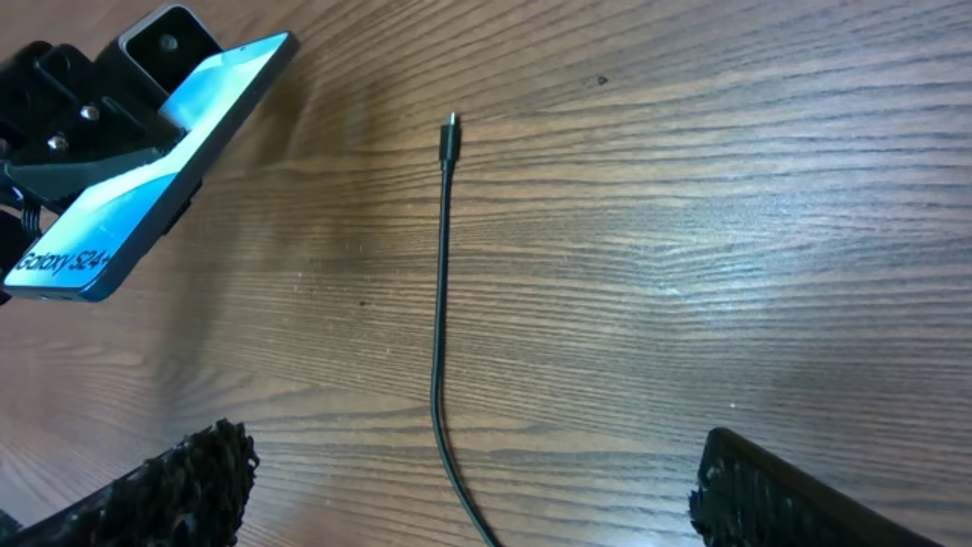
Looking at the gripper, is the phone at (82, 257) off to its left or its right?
Left.
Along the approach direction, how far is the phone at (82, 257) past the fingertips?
~101 mm.
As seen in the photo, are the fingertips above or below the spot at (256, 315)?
Below.
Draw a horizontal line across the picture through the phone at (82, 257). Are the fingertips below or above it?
Below.
